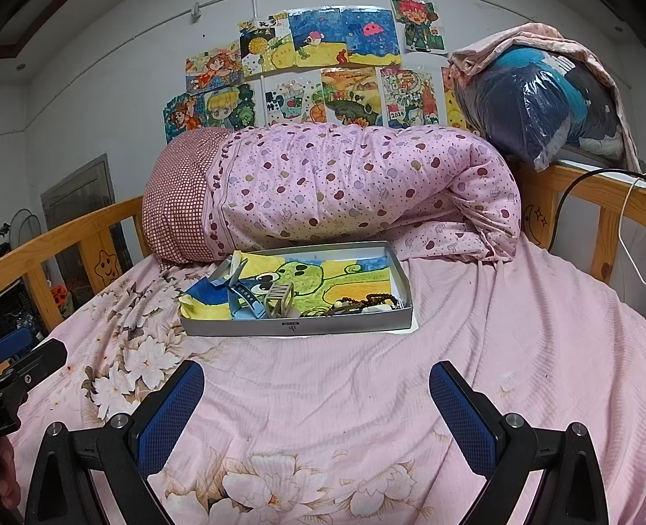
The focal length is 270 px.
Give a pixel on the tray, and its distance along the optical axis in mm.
(295, 327), 356 mm
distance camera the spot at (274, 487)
~156 mm
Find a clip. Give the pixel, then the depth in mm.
(280, 300), 368 mm
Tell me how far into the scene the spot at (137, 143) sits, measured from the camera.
~1138 mm
